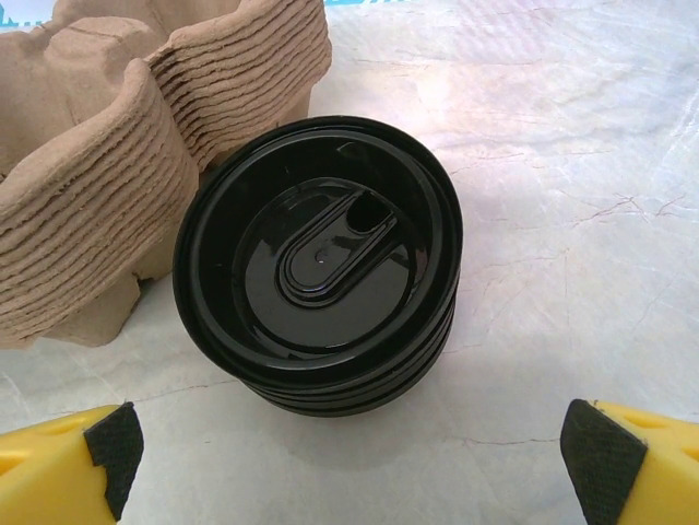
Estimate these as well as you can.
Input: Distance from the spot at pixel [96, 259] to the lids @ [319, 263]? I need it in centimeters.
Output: 7.0 centimeters.
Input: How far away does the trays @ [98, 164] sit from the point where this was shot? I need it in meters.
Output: 0.126 meters.
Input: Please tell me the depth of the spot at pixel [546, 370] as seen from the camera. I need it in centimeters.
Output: 15.7 centimeters.
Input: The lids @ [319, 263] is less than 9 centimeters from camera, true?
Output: Nope.
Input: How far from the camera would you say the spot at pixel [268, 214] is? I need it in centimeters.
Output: 15.6 centimeters.
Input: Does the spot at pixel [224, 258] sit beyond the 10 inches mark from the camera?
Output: Nope.
